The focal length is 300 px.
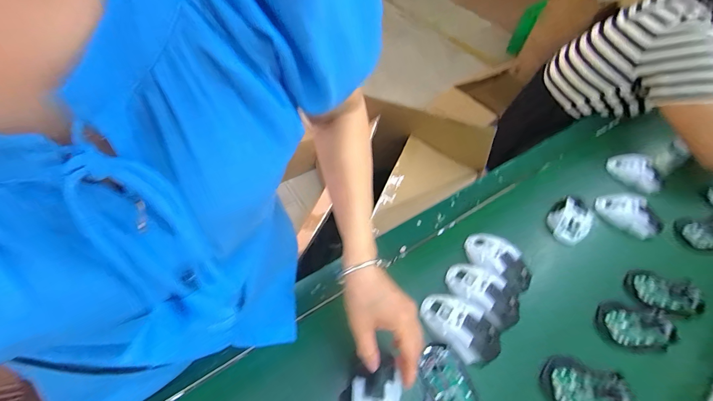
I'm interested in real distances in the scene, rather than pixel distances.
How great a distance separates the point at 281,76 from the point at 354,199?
0.187m

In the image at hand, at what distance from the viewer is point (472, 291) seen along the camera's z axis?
0.453 m

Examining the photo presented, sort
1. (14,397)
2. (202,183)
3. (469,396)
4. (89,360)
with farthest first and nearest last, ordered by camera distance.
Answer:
(14,397), (469,396), (89,360), (202,183)

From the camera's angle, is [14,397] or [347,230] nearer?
[347,230]

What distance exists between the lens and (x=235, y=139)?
171mm

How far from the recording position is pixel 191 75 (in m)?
0.144

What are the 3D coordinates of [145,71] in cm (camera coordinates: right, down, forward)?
(-9.4, -5.7, 13.3)

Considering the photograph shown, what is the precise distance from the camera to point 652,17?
64.6 cm

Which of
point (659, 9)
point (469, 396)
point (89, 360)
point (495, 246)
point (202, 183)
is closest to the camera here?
point (202, 183)

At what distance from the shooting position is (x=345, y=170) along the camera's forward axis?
0.354 meters

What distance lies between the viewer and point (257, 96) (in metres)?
0.170

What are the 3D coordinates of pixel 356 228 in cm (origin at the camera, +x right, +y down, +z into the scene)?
(0.0, 3.2, 34.4)

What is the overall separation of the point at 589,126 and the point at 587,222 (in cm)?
39.9

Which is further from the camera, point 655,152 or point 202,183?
point 655,152

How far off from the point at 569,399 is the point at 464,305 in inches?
6.75

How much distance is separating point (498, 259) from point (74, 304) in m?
0.497

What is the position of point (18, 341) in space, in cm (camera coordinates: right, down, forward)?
(-15.6, 6.5, 13.8)

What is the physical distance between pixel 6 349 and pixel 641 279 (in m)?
0.750

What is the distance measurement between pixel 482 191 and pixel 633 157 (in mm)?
371

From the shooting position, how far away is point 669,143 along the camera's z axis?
676 mm

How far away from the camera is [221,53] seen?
14.8 cm

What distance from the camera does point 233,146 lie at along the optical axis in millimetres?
172
